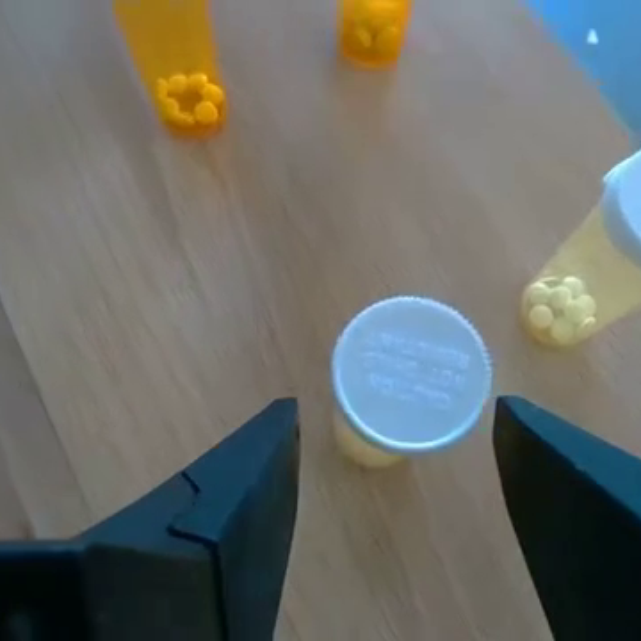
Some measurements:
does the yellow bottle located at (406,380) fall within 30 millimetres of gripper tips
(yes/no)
Yes.
